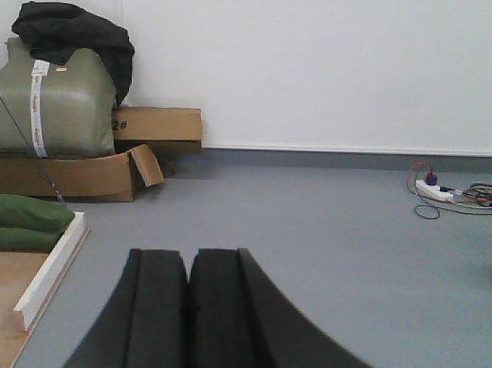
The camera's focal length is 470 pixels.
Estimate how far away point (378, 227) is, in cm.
203.6
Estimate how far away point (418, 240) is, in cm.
193.6
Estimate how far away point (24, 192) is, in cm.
227.5
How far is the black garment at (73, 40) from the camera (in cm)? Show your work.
Physical size ≈ 60.9 cm
Opposite edges: (20, 10), (131, 72)
Size in pixels = sqrt((131 - 20)^2 + (72 - 10)^2) = 127 px
Depth = focal length * physical size / size in pixels = 470 * 60.9 / 127 = 225.4 cm
